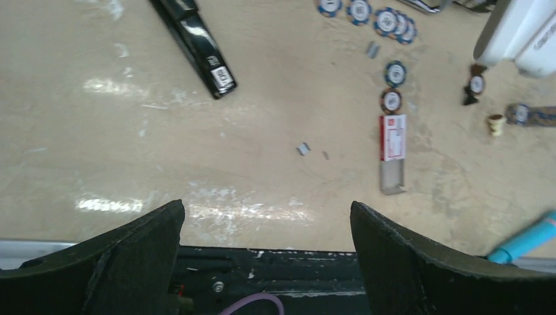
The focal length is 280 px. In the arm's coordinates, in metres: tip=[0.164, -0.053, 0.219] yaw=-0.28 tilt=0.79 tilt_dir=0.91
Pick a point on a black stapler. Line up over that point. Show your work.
Black stapler: pixel (205, 58)
Going straight down, the gripper lands at: (213, 160)
Error right in the image ≈ -0.012 m
Error up in the image ≈ 0.111 m
Image right, in the arm's axes = (cos(yaw), sin(yaw)) = (cos(-0.28), sin(-0.28)) = (0.961, -0.276)
Image up, in the arm's axes = (-sin(yaw), cos(yaw)) = (0.276, 0.961)
Move = error right × image right + error up × image up = -0.012 × (0.961, -0.276) + 0.111 × (0.276, 0.961) = (0.019, 0.110) m
New position = tip + move = (0.164, -0.053) + (0.019, 0.110) = (0.183, 0.057) m
Length of the move = √(0.019² + 0.110²) = 0.112 m
Lined up before moving (within 0.02 m)? 0.112 ≥ 0.02, so no
